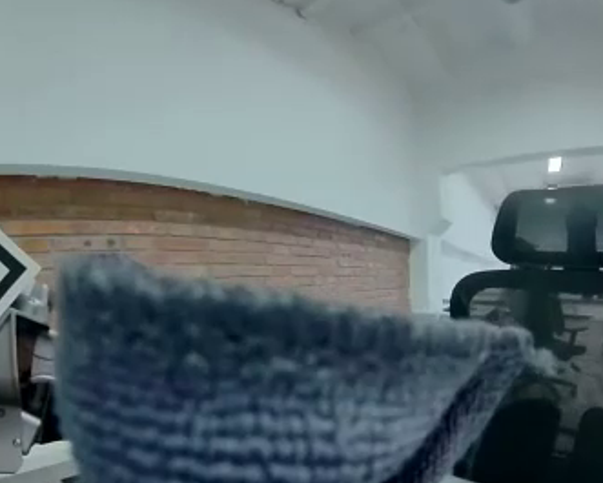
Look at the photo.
### Estimate how far from the lens the spot at pixel 563,236 is. I need it in meters.
0.40

### What depth would a depth sensor at the camera report for the spot at pixel 197,228 (meters)?
1.21

### Compare the depth of the spot at pixel 476,113 and the spot at pixel 130,246. Which is farther?
spot at pixel 476,113

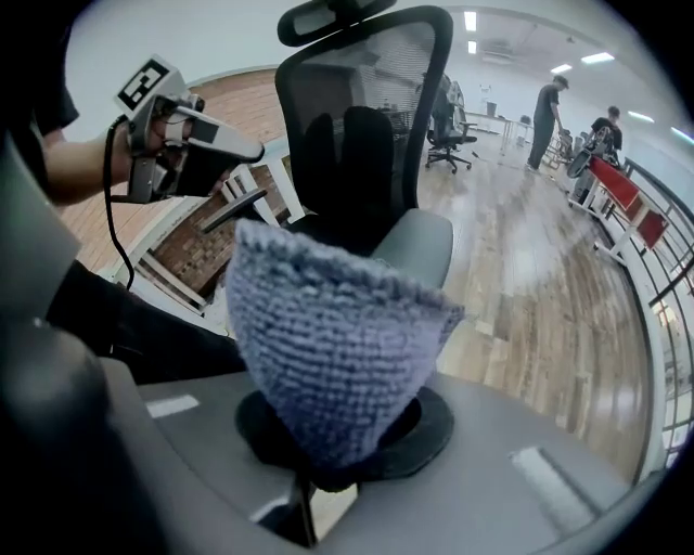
### Estimate how far from the lens the chair near 358,131 is. I need it in meters.
0.32

### What depth would a depth sensor at the camera report for the spot at pixel 218,233 (meters)?
1.14

### Compare the depth of the spot at pixel 485,258 and the spot at pixel 473,349. Which is farther?
spot at pixel 485,258

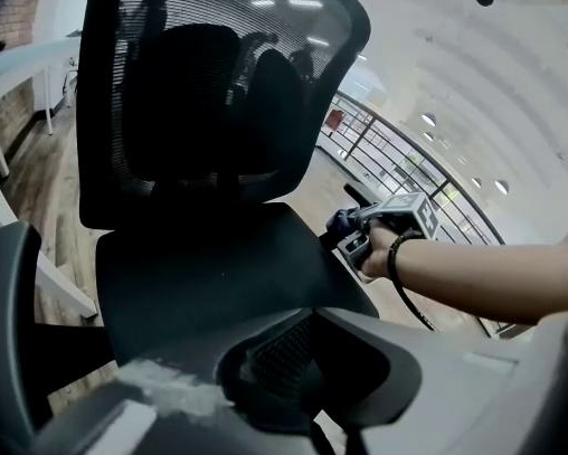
### Estimate how far from the lens the black office chair near 211,267 is. I need it in meters.
0.31

### What depth would a depth sensor at the camera report for the spot at pixel 403,271 (meters)?
0.18

### Compare the depth of the spot at pixel 168,332 and the spot at pixel 282,134. Which is farther?
spot at pixel 282,134

